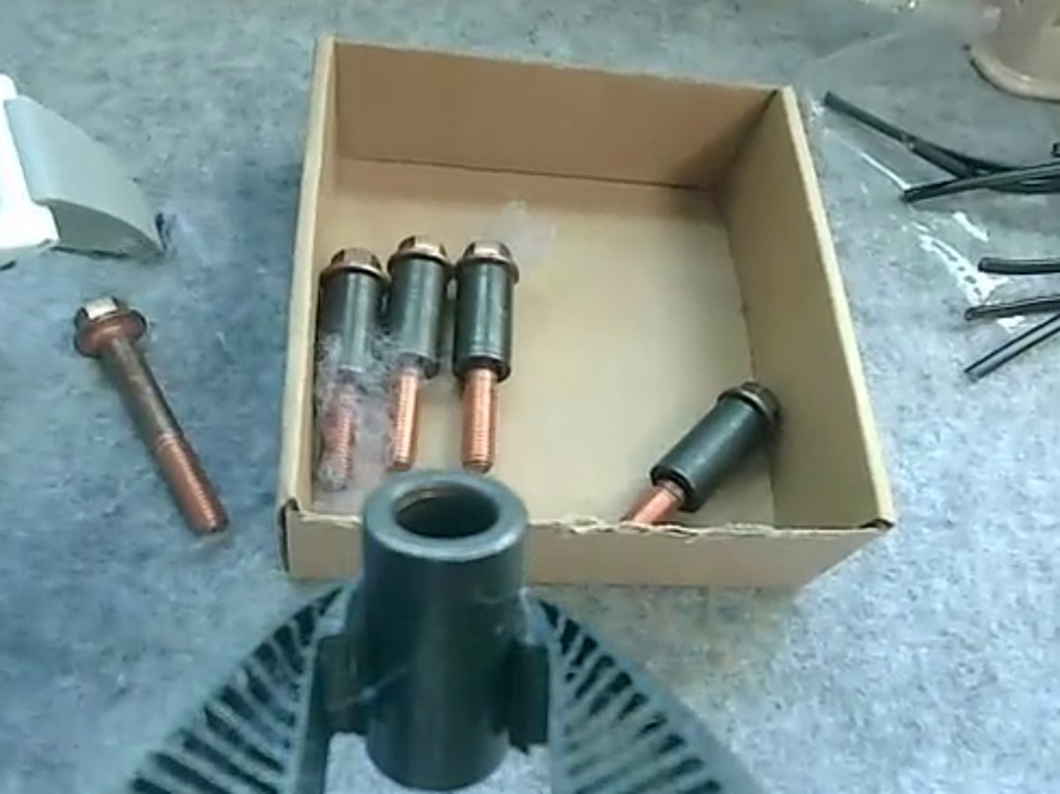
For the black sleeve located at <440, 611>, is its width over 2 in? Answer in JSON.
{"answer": false}
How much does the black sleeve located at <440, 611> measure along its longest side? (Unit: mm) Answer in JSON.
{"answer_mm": 39}
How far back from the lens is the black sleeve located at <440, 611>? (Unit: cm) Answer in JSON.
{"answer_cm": 10.8}
